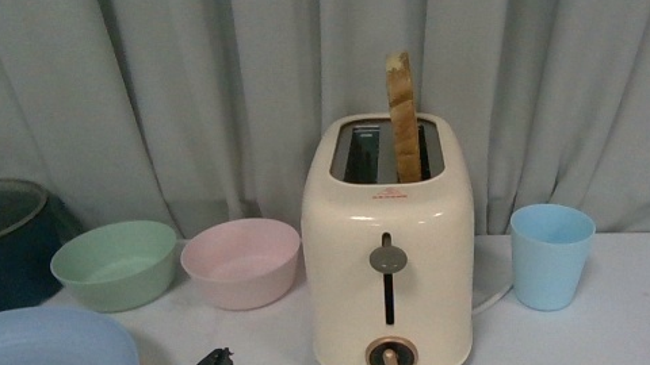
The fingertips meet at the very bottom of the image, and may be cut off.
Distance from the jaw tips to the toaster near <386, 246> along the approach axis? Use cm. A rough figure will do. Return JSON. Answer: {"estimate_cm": 22}
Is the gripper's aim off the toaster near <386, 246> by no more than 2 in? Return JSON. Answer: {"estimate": false}
